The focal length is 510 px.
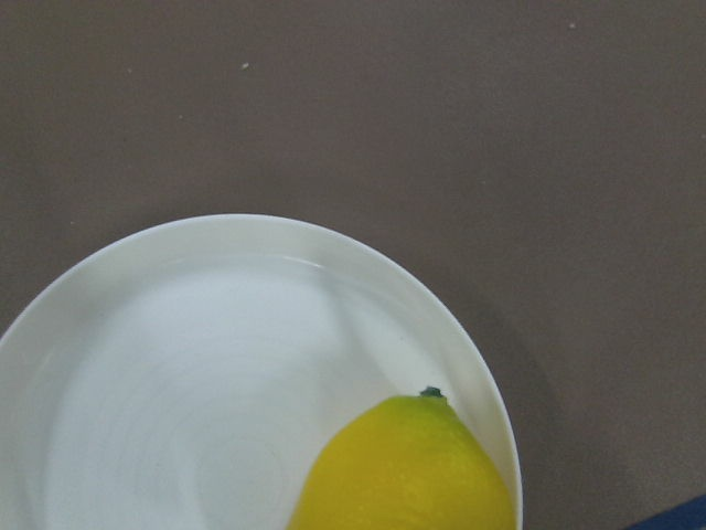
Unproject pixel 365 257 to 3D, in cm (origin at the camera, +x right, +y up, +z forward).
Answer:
(0.4, 0.3, 17.2)

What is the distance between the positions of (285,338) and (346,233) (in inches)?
1.75

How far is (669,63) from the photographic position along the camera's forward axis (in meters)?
0.20

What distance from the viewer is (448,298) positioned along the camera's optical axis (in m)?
0.18

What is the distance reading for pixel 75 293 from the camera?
17.2cm

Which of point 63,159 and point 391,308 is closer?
point 391,308

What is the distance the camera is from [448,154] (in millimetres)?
193

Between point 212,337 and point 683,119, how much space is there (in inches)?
7.53

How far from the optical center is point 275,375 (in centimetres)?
17.6

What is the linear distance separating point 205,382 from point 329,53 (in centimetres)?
13.2

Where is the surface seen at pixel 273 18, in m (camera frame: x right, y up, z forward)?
(-0.031, 0.098, 0.201)

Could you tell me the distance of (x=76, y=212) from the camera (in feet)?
0.64

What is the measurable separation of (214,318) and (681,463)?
16.9 cm

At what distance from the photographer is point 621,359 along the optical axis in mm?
181

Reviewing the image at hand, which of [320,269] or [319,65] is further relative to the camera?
[319,65]

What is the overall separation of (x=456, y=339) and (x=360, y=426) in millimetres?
42

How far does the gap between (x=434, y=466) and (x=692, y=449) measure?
104mm

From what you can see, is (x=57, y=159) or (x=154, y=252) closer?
(x=154, y=252)

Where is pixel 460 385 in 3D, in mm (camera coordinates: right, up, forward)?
(35, -39, 168)

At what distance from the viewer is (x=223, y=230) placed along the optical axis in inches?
6.91

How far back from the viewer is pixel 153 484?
0.562ft
